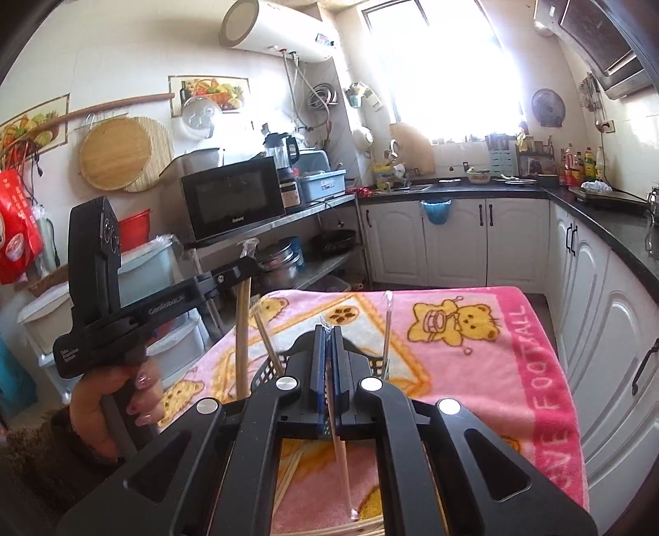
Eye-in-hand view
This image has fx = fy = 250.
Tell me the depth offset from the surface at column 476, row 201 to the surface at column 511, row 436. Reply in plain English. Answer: Roughly -39.1 inches.
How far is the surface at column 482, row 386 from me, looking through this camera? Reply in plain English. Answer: 12.8 inches.
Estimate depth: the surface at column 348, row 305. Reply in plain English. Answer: It's 27.4 inches away.
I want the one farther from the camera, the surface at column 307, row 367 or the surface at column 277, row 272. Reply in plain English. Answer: I think the surface at column 277, row 272.
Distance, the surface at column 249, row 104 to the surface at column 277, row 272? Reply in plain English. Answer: Approximately 44.7 inches.
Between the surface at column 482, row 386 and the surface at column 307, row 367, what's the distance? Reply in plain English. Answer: About 15.1 inches.
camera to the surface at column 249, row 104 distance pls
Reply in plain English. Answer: The depth is 52.6 inches.
